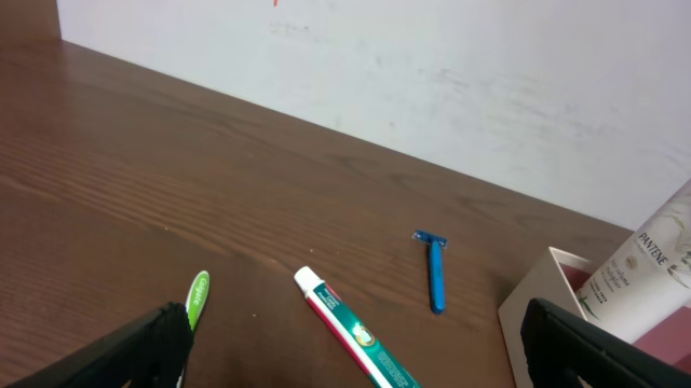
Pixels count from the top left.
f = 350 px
Suppose I mirror this picture across its vertical axis. Would the green toothbrush at pixel [198, 294] then appear on the left or right? Return JSON.
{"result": "right"}
If a depth cutoff kept only the closer of the blue razor at pixel [437, 241] and the green toothbrush at pixel [198, 294], would the blue razor at pixel [437, 241] be cut out? Return JSON.
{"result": "yes"}
If the photo is rotated 90 degrees clockwise, which ends up farther left: the toothpaste tube at pixel [378, 362] or the green toothbrush at pixel [198, 294]? Return JSON.
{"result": "the toothpaste tube"}
If the blue razor at pixel [437, 241] tows the green toothbrush at pixel [198, 294] behind it, which way is the pair heading in the image, right or left? Return JSON.
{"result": "right"}
